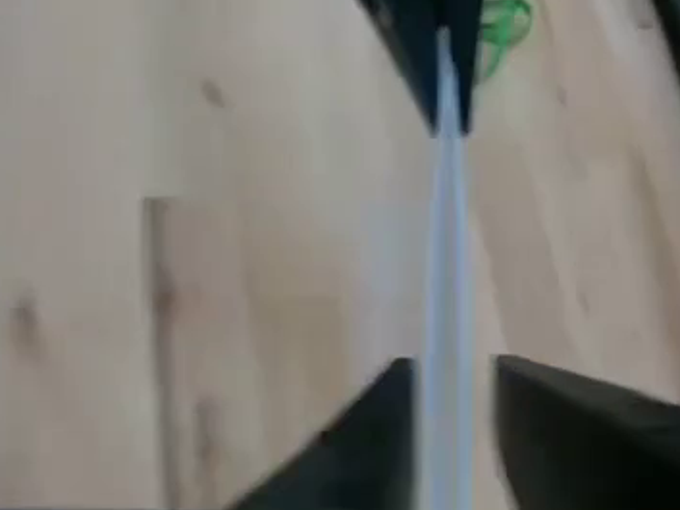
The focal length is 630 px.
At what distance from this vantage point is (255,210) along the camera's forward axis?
1.052 feet

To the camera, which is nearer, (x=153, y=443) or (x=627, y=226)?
(x=153, y=443)

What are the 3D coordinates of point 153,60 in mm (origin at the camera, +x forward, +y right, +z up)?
(337, -96, 101)

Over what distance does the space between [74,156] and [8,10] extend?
8.6 cm

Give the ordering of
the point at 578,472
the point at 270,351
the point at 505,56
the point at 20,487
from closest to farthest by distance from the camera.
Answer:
the point at 578,472, the point at 20,487, the point at 270,351, the point at 505,56

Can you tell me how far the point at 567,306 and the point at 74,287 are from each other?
254 mm

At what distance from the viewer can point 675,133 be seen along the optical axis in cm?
40.9

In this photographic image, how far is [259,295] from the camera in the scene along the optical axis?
12.06 inches

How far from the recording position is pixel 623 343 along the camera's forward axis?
344 mm

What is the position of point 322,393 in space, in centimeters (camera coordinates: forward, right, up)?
(29.7, -0.8, -6.6)

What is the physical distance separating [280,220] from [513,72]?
18.6 centimetres

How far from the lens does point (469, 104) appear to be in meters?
0.177

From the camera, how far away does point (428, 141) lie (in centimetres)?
35.9

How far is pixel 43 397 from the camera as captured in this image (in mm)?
271

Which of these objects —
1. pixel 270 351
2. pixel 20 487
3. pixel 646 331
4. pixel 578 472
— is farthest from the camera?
pixel 646 331

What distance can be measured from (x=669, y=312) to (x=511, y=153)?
5.34 inches

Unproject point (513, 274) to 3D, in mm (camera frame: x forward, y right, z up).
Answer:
(343, 97, -11)

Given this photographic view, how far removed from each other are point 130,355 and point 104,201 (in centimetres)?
7.5

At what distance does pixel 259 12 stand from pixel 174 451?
24.1cm

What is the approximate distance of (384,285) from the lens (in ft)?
1.058

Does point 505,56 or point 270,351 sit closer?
point 270,351

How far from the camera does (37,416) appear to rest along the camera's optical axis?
268mm
